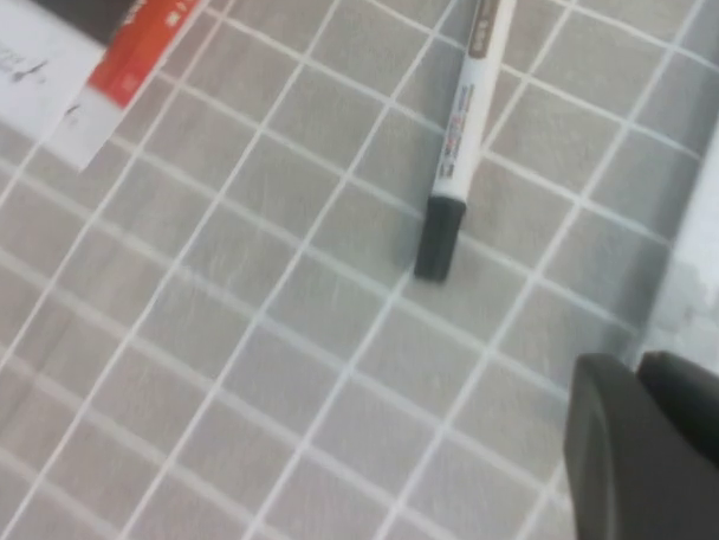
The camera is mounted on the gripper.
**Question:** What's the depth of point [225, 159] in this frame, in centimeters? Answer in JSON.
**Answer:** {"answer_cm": 34.9}

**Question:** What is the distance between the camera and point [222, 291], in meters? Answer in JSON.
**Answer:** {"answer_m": 0.337}

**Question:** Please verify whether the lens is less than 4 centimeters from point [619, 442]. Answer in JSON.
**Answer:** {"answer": false}

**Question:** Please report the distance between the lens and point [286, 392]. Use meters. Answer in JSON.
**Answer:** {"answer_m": 0.323}

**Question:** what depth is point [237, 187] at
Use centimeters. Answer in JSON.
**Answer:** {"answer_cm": 34.6}

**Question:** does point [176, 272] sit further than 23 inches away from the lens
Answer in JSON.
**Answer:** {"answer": false}

